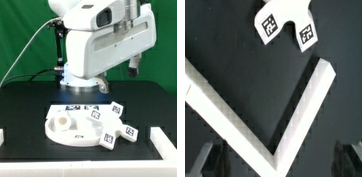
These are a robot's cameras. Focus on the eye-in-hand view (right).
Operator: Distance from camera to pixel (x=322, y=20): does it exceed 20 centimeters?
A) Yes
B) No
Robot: A
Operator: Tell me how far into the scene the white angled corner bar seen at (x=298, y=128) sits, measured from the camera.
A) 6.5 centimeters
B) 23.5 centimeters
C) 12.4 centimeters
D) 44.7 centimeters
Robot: B
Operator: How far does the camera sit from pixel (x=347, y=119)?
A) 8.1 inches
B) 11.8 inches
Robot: B
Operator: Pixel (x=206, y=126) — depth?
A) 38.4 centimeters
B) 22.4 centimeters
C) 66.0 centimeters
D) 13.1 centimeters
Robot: B
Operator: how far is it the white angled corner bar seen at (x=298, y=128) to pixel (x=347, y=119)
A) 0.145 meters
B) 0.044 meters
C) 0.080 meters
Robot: A
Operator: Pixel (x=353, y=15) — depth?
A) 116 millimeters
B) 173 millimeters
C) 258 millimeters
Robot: C
